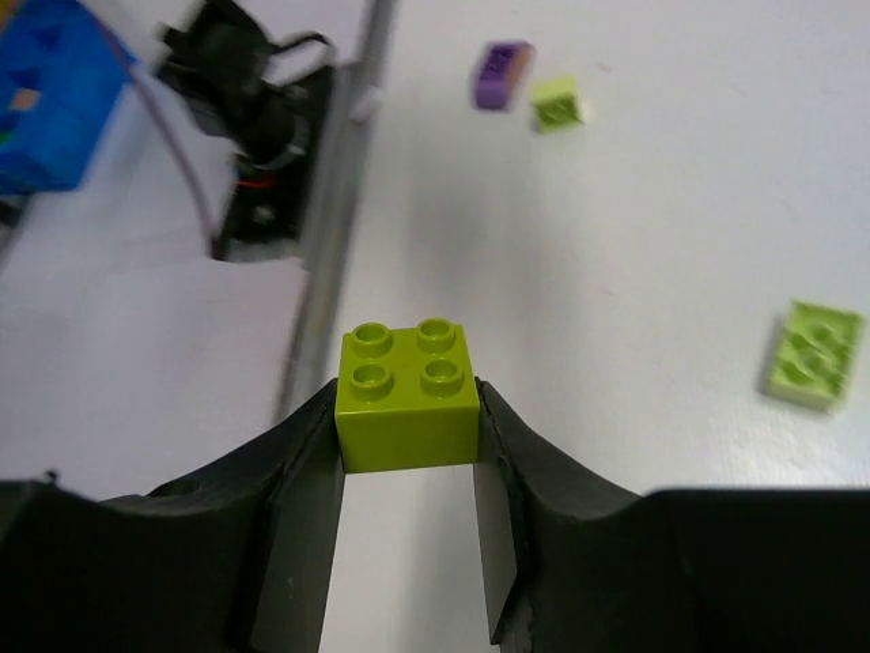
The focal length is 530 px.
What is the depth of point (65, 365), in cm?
53.2
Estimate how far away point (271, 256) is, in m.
0.474
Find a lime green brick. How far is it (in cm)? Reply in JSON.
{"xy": [405, 404], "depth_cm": 11.9}
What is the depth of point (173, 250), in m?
0.535
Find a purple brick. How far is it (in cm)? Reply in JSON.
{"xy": [506, 60], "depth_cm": 44.4}
